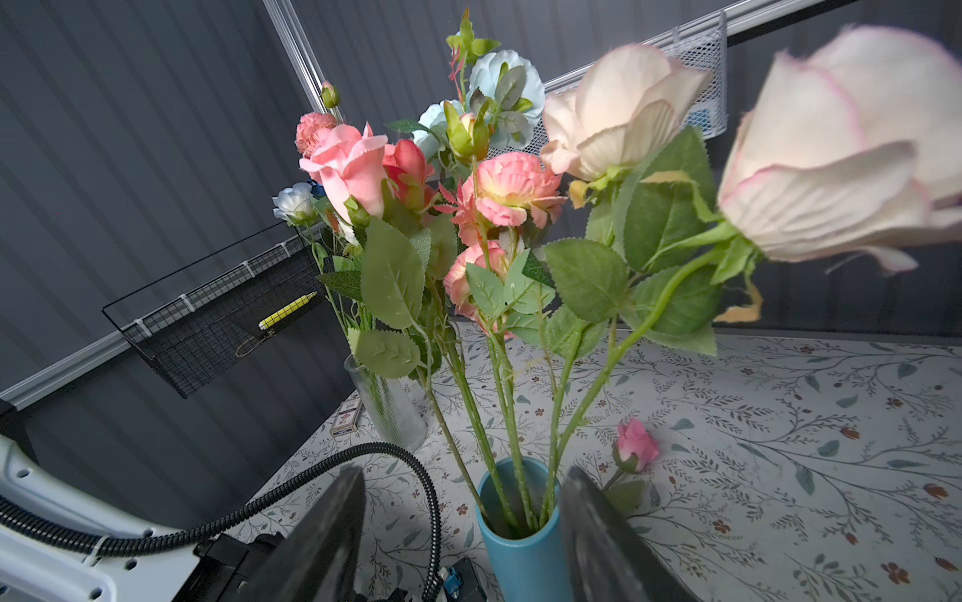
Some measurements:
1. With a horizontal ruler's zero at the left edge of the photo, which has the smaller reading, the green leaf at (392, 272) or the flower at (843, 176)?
the green leaf
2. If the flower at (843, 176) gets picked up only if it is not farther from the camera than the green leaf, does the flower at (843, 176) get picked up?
yes
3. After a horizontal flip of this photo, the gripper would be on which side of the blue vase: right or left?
right
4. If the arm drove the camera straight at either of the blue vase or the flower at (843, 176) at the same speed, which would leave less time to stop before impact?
the flower
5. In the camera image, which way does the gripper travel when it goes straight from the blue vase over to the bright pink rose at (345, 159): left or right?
left
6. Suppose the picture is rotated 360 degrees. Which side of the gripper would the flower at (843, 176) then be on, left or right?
right
